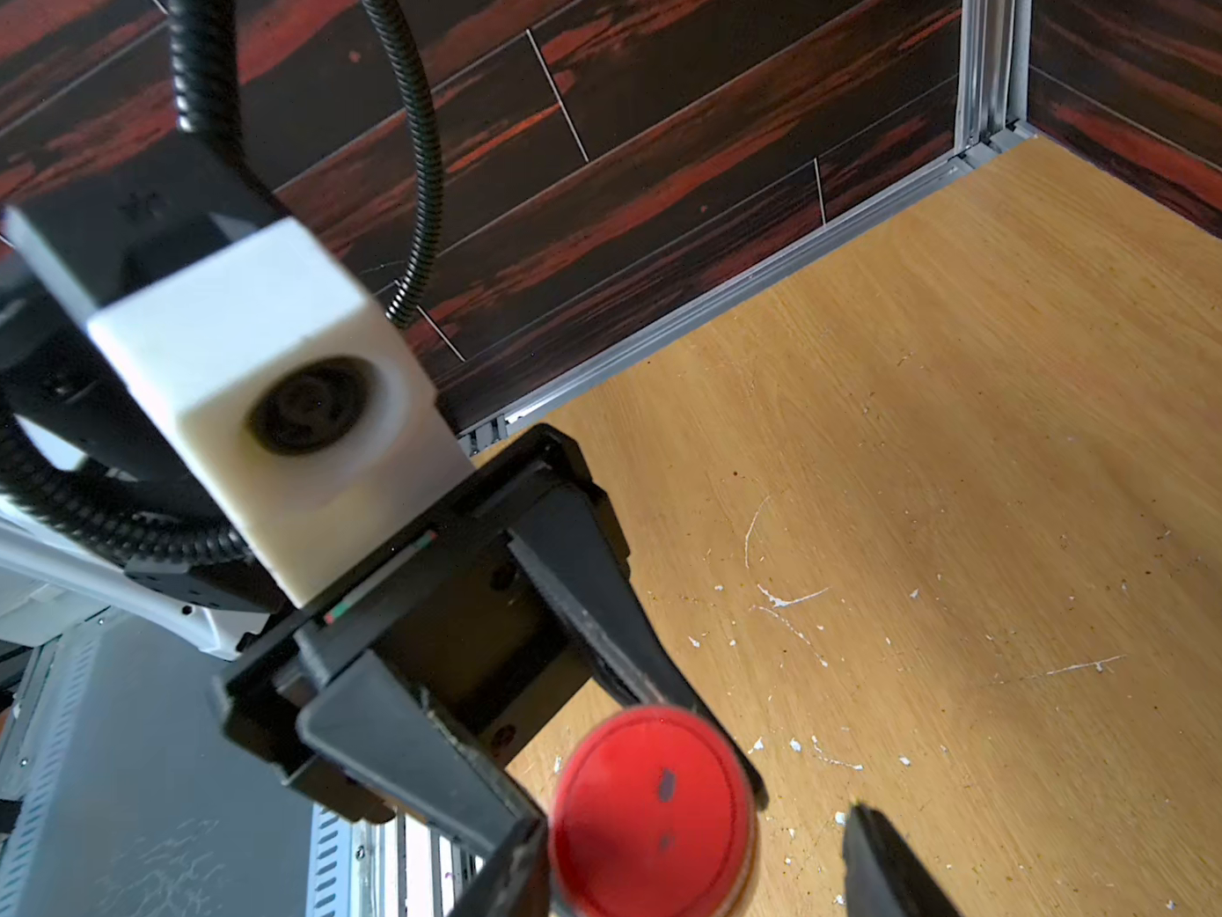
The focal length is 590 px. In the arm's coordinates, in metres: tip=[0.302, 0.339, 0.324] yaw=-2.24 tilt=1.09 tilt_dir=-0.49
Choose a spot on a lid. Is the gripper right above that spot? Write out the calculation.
Lid: pixel (651, 828)
Where the gripper would land: (687, 845)
Error right in the image ≈ -0.004 m
Error up in the image ≈ 0.002 m
Image right, in the arm's axes = (cos(yaw), sin(yaw)) = (cos(-2.24), sin(-2.24)) = (-0.620, -0.784)
Image up, in the arm's axes = (-sin(yaw), cos(yaw)) = (0.784, -0.620)
Move = error right × image right + error up × image up = -0.004 × (-0.620, -0.784) + 0.002 × (0.784, -0.620) = (0.004, 0.002) m
Goal = tip + move = (0.302, 0.339) + (0.004, 0.002) = (0.306, 0.341) m
Length of the move = √(0.004² + 0.002²) = 0.004 m
Lined up (within 0.02 m)? 0.004 < 0.02, so yes
